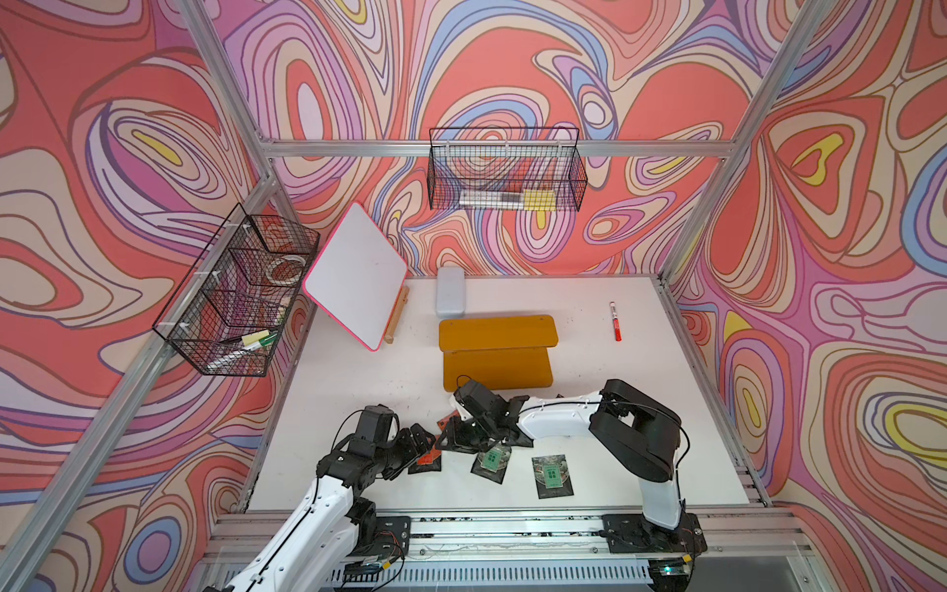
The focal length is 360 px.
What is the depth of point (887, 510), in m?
0.59
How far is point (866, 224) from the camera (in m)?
0.62
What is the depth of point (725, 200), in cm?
97.5
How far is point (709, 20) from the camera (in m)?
0.74
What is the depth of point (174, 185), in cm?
66.6
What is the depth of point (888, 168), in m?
0.58
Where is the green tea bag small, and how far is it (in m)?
(491, 464), 0.836 m
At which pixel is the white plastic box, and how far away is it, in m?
(450, 279), 1.195 m
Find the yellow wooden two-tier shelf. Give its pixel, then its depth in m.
(502, 352), 1.027 m
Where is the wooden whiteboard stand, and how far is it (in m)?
(403, 300), 1.090 m
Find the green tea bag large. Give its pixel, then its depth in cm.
(552, 477), 82.1 cm
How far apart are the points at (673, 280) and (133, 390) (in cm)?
139.9
